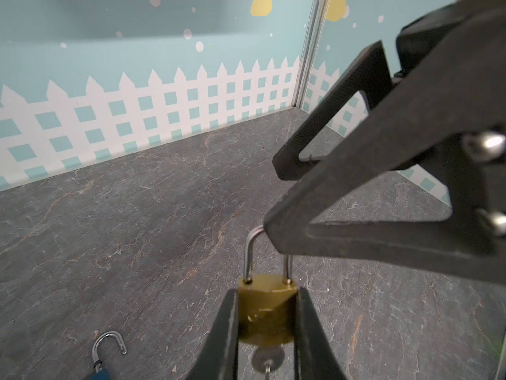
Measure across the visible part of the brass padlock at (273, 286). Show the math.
Physical size ≈ 2.4 cm
Edge pixels: (238, 283), (297, 288)
Size in pixels = sqrt((297 - 238)^2 + (288 - 283)^2) = 59 px
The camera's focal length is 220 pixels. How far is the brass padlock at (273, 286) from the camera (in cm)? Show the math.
Depth = focal length * physical size / size in pixels = 220 * 2.4 / 59 = 8.9 cm
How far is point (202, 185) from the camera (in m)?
0.481
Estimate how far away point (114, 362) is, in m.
0.263
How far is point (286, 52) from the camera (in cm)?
71.4
